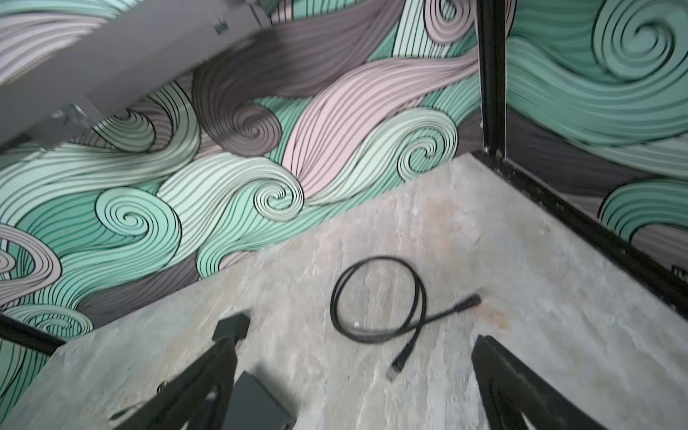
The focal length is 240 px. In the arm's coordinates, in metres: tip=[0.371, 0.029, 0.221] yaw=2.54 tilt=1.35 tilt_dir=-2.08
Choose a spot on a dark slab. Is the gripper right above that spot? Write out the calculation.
Dark slab: at (257, 405)
Going straight down, the gripper lands: below the image
Offset right in the image: about -0.208 m
Offset up in the image: about 0.044 m
Image right, in the arm's axes = (cos(yaw), sin(yaw)) = (cos(2.54), sin(2.54)) = (-0.824, 0.566)
Image up, in the arm's axes = (-sin(yaw), cos(yaw)) = (-0.566, -0.824)
Move = offset right * image right + offset up * image up = -0.208 * (-0.824, 0.566) + 0.044 * (-0.566, -0.824) = (0.146, -0.154) m
Goal = tip + move = (0.371, 0.029) + (0.146, -0.154) = (0.517, -0.125) m
Length of the move = sqrt(0.146^2 + (-0.154)^2) = 0.212 m
Lined up (within 0.02 m)? 0.212 >= 0.02, so no
